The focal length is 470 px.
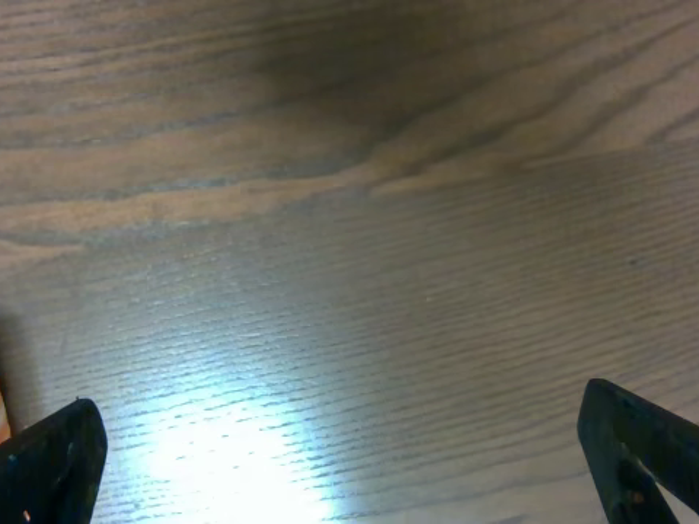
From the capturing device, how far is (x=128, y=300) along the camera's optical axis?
219 mm

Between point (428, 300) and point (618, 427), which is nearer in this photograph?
point (618, 427)

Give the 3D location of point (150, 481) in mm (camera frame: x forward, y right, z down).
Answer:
(228, -98, 108)

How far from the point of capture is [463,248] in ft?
0.777

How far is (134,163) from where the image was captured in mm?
214

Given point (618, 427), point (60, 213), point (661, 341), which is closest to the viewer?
point (618, 427)

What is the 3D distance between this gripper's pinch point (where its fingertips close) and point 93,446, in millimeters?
46

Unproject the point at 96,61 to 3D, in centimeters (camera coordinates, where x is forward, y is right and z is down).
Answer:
(20.7, -11.5, -9.1)

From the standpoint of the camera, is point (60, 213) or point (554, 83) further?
point (554, 83)

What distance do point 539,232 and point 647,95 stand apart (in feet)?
0.287

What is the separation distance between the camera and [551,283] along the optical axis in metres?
0.244

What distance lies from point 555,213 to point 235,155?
0.526 feet

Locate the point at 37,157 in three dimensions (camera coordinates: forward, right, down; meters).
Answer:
(0.208, -0.143, -0.048)

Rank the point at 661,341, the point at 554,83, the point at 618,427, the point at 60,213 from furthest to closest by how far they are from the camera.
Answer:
1. the point at 661,341
2. the point at 554,83
3. the point at 60,213
4. the point at 618,427

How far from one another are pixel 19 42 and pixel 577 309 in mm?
295

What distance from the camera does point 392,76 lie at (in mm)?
225

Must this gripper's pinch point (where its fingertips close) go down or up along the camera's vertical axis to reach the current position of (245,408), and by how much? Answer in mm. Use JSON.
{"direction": "down", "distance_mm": 38}

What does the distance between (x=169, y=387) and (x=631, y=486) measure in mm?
197

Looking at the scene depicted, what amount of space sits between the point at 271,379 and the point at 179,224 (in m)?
0.087

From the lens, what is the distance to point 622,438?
84 mm

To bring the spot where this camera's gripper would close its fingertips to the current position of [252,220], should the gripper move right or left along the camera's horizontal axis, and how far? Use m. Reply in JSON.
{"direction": "left", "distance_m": 0.042}

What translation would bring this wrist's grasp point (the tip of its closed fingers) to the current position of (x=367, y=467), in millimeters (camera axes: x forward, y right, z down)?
(146, 13, 71)

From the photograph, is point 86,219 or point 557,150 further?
point 557,150

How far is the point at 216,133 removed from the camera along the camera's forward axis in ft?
0.712

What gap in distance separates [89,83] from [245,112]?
7.1 cm

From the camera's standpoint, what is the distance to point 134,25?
0.208 metres

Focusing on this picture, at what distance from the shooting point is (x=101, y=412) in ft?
0.728
